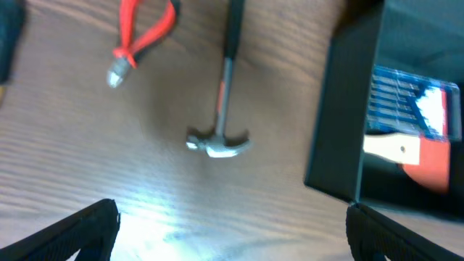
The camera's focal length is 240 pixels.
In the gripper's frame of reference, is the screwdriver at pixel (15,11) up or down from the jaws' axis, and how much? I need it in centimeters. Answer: 7.5 up
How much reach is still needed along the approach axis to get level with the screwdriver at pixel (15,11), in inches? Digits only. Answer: 6.1
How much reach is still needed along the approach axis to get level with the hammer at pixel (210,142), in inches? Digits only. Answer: 5.4
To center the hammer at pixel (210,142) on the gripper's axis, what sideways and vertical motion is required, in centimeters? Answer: 2.3 to the left; 4.3 down
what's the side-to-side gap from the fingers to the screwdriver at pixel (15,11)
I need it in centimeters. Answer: 18.8 to the left
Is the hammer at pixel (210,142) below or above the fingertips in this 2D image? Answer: above
